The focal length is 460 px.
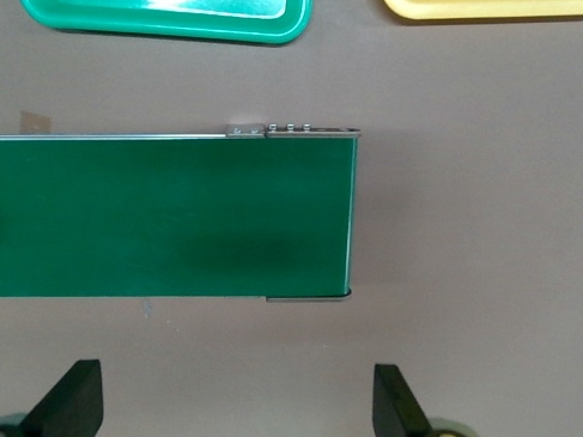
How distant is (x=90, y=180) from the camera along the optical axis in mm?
390

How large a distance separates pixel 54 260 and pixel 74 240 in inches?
1.15

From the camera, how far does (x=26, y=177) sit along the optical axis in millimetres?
387

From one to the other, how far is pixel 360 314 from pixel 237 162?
9.49 inches

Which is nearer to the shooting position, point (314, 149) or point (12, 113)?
point (314, 149)

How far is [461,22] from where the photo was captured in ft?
1.41

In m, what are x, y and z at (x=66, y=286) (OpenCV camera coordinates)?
(-0.210, 0.063, 0.423)

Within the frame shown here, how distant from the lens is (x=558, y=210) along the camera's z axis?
1.631 feet

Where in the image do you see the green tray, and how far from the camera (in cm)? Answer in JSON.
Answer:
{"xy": [174, 31], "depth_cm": 39.7}

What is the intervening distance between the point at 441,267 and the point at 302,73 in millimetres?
256

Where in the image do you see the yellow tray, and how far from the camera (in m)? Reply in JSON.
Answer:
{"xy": [509, 5], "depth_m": 0.406}

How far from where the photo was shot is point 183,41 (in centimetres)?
42.3

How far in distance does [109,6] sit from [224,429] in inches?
19.35

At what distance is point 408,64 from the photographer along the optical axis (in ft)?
1.44

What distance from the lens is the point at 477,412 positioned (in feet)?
1.92

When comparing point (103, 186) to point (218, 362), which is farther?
point (218, 362)

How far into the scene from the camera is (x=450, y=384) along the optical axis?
56.8cm

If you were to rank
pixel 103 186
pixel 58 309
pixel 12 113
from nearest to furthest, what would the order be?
1. pixel 103 186
2. pixel 12 113
3. pixel 58 309

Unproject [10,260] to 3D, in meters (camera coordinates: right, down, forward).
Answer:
(-0.257, 0.038, 0.411)
